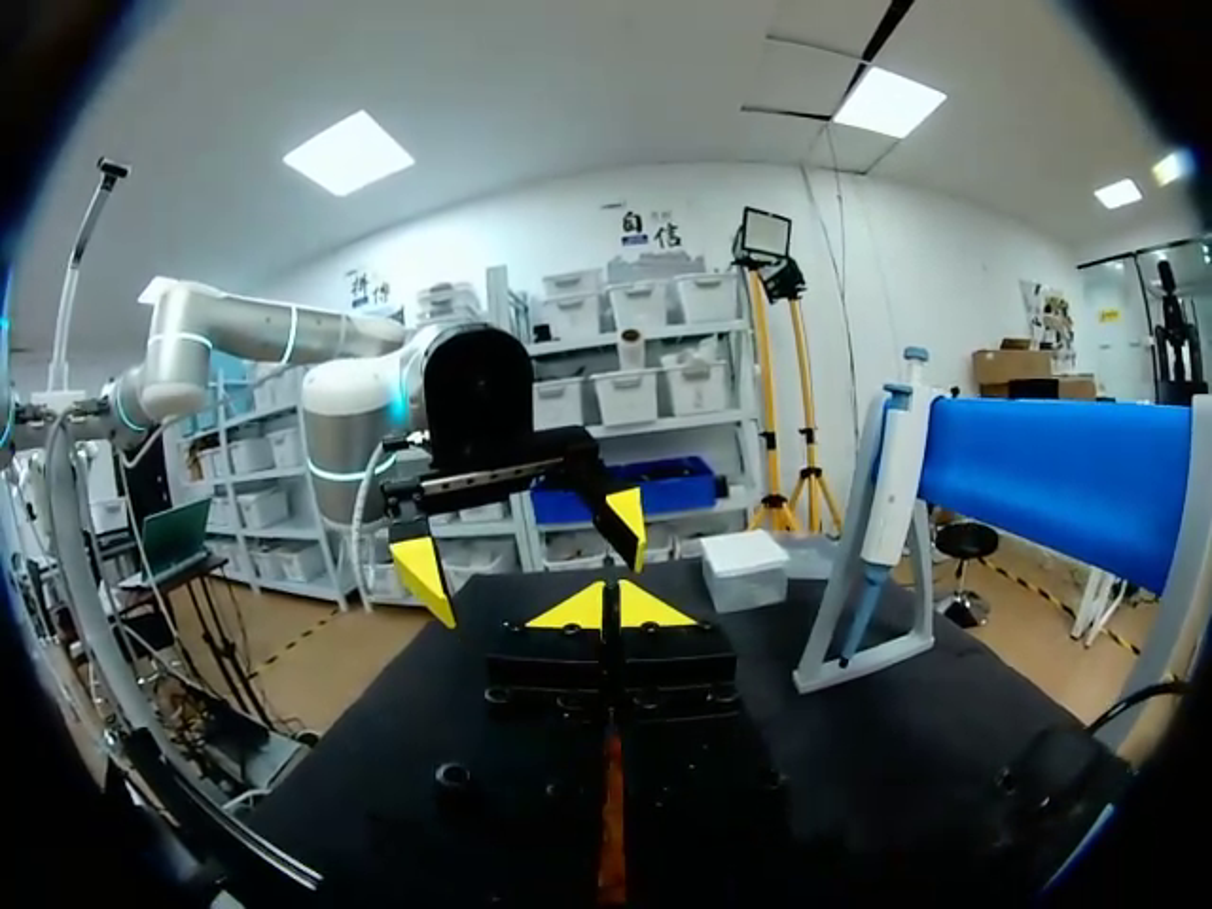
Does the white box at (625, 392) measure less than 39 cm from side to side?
yes
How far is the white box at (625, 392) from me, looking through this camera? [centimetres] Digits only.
173
